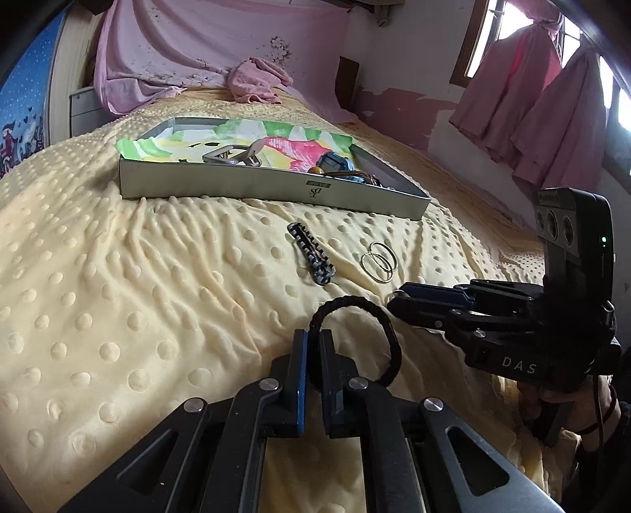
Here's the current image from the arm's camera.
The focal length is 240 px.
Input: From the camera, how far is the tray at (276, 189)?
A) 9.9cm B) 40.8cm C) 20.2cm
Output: C) 20.2cm
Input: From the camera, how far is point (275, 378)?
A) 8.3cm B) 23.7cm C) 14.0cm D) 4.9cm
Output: A) 8.3cm
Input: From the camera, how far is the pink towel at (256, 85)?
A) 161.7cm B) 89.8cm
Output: B) 89.8cm
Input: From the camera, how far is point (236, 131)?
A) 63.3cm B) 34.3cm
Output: B) 34.3cm
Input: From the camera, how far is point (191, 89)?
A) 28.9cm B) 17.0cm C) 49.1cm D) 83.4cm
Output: D) 83.4cm
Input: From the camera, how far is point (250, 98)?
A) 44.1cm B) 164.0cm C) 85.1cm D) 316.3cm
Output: C) 85.1cm
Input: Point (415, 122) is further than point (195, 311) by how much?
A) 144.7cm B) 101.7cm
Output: B) 101.7cm
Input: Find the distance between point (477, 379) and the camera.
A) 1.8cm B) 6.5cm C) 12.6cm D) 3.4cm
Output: C) 12.6cm
